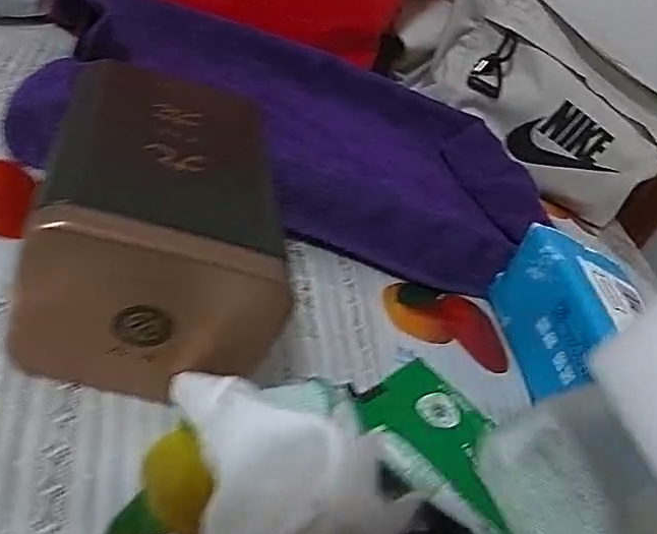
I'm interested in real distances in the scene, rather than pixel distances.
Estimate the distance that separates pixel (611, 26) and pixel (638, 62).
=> 7.0 cm
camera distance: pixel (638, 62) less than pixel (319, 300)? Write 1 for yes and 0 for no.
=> 0
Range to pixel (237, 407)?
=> 16.5 cm
